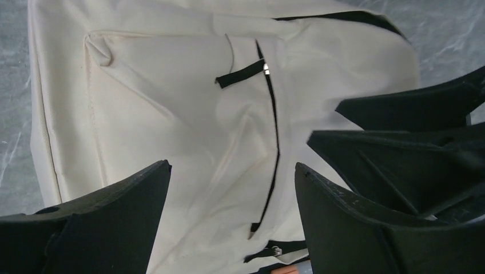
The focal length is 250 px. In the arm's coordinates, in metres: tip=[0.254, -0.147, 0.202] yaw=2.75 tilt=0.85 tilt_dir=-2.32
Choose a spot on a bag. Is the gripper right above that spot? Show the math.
Bag: at (199, 84)
Going straight down, the gripper lands at: (201, 148)
Gap right in the picture ~ 0.001 m
Gap up in the picture ~ 0.059 m
Picture right, in the arm's axes = (cos(yaw), sin(yaw)) = (cos(2.75), sin(2.75)) = (-0.924, 0.382)
Picture up, in the arm's axes = (-sin(yaw), cos(yaw)) = (-0.382, -0.924)
Move = gap right * picture right + gap up * picture up = 0.001 * (-0.924, 0.382) + 0.059 * (-0.382, -0.924) = (-0.023, -0.054) m
Target = tip + move = (0.254, -0.147) + (-0.023, -0.054) = (0.231, -0.201) m
Distance to move = sqrt((-0.023)**2 + (-0.054)**2) = 0.059 m
Lined up (within 0.02 m)? 0.059 >= 0.02, so no
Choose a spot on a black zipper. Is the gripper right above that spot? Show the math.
Black zipper: at (259, 54)
Going straight down, the gripper lands at: (201, 148)
Gap right in the picture ~ 0.065 m
Gap up in the picture ~ 0.093 m
Picture right, in the arm's axes = (cos(yaw), sin(yaw)) = (cos(2.75), sin(2.75)) = (-0.924, 0.382)
Picture up, in the arm's axes = (-sin(yaw), cos(yaw)) = (-0.382, -0.924)
Move = gap right * picture right + gap up * picture up = 0.065 * (-0.924, 0.382) + 0.093 * (-0.382, -0.924) = (-0.096, -0.061) m
Target = tip + move = (0.254, -0.147) + (-0.096, -0.061) = (0.158, -0.208) m
Distance to move = sqrt((-0.096)**2 + (-0.061)**2) = 0.114 m
Lined up (within 0.02 m)? 0.114 >= 0.02, so no
